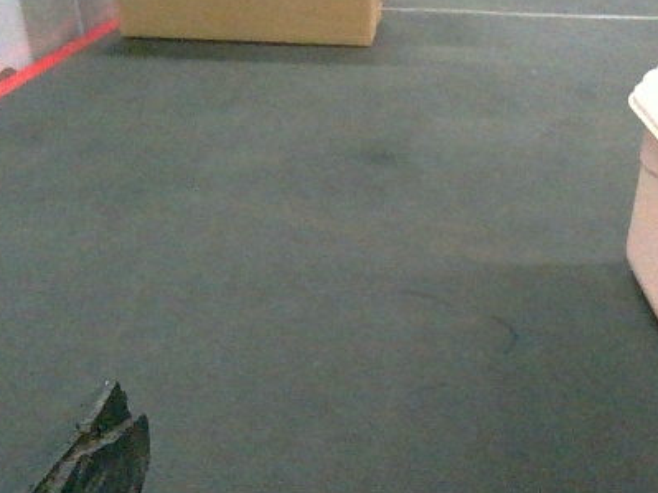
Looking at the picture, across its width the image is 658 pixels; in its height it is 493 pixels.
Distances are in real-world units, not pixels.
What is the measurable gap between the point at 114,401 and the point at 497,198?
590 mm

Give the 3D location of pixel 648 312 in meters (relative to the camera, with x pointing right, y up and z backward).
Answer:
(0.235, -0.049, -0.476)

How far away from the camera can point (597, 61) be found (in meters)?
1.111

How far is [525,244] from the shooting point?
1.857 feet

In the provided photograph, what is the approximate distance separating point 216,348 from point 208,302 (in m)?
0.056

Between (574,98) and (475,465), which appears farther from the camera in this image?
(574,98)

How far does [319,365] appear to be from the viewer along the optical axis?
0.432 metres

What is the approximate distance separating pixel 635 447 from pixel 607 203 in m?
0.329

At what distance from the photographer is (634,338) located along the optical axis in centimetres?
45.2

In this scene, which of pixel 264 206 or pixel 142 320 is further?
pixel 264 206

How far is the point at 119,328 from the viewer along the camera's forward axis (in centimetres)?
47.0

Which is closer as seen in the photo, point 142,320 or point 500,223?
point 142,320

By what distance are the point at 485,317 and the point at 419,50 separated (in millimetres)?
791

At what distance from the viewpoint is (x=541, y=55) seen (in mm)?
1142

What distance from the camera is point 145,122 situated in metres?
0.840

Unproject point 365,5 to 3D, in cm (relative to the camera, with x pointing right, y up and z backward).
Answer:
(6.2, 41.4, -114.0)

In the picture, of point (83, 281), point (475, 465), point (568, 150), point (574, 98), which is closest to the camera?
point (475, 465)

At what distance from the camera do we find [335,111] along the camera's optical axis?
876mm

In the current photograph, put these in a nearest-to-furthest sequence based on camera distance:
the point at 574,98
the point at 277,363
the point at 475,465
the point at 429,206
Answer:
1. the point at 475,465
2. the point at 277,363
3. the point at 429,206
4. the point at 574,98

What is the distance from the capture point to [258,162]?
0.727 meters

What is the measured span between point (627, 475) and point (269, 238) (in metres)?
0.341

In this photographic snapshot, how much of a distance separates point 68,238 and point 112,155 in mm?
190

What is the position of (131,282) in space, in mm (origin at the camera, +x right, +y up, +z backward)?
(-154, -28, -521)
